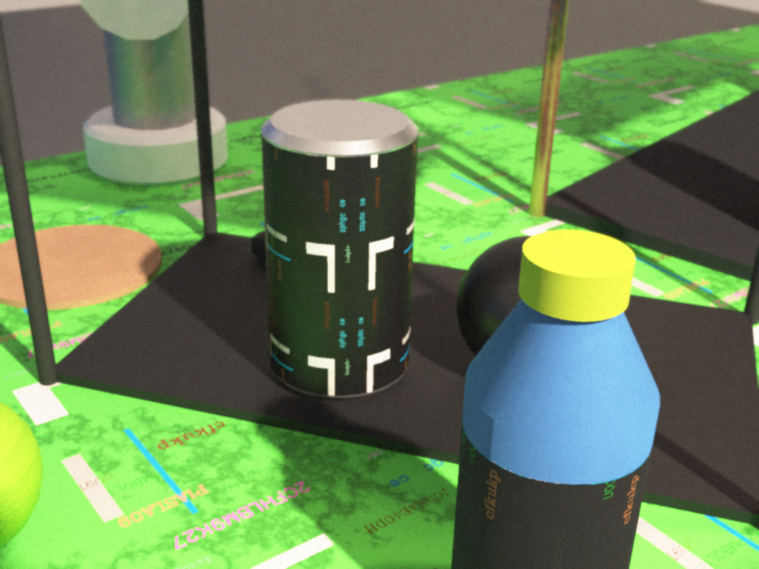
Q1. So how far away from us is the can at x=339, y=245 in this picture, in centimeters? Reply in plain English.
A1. Relative to the camera, the can at x=339, y=245 sits at a depth of 38.9 cm.

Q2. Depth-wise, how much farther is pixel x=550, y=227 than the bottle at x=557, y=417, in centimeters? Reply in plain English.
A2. Relative to the camera, pixel x=550, y=227 is deeper than the bottle at x=557, y=417 by 36.9 cm.

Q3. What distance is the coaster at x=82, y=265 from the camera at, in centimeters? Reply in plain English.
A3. Measured from the camera, the coaster at x=82, y=265 is 54.7 cm away.

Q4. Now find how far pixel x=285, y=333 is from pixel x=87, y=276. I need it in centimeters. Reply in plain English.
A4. Between pixel x=87, y=276 and pixel x=285, y=333, the distance is 17.2 cm.

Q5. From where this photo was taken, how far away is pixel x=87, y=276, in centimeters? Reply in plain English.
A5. The depth of pixel x=87, y=276 is 53.6 cm.

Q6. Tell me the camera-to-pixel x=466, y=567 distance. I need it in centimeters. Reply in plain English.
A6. Relative to the camera, pixel x=466, y=567 sits at a depth of 29.2 cm.

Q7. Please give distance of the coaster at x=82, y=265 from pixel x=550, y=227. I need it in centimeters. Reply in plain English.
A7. Measured point to point, the coaster at x=82, y=265 and pixel x=550, y=227 are 29.4 cm apart.

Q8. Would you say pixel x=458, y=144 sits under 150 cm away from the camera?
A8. yes

